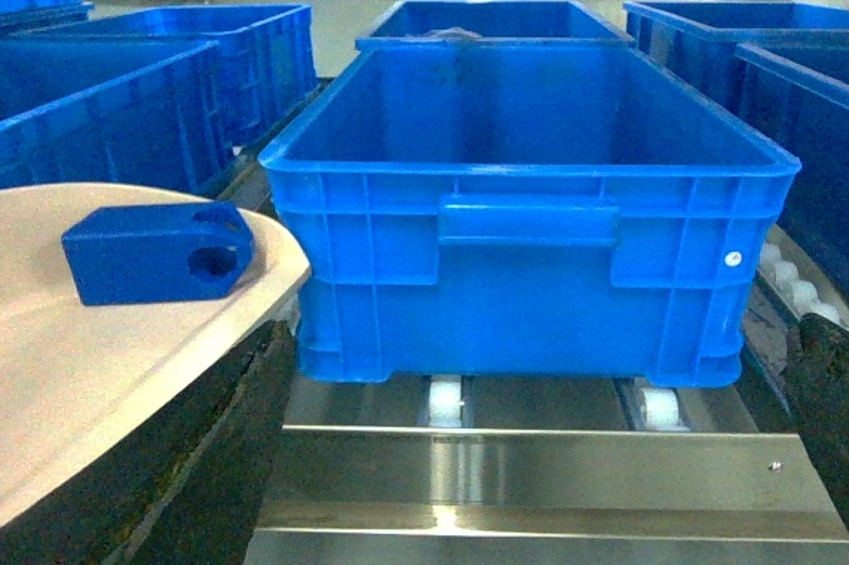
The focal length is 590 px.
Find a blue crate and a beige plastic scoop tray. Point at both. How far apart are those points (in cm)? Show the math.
Blue crate: at (503, 209), depth: about 32.9 cm
Beige plastic scoop tray: at (71, 374), depth: about 29.7 cm
Offset in the image plane: about 23.6 cm
Depth offset = 32.9 - 29.7 = 3.2 cm
Straight-line distance = sqrt(offset in the image plane^2 + depth offset^2) = sqrt(23.6^2 + 3.2^2) = 23.8 cm
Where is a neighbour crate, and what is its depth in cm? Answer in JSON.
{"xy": [821, 110], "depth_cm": 56.0}
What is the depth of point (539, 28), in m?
1.071
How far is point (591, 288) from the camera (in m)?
0.369
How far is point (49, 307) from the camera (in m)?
0.337
